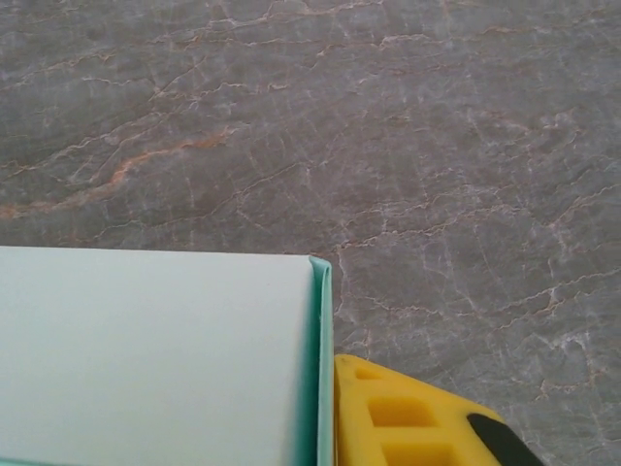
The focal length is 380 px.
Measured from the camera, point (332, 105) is 0.275 m away.
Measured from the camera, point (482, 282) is 0.243 m away.
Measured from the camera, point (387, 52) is 0.289 m away.
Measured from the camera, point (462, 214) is 0.255 m away.
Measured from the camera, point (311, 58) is 0.286 m away.
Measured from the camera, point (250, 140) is 0.266 m away.
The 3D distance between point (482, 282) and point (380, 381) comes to 0.192 m.
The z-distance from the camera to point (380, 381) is 0.077 m.
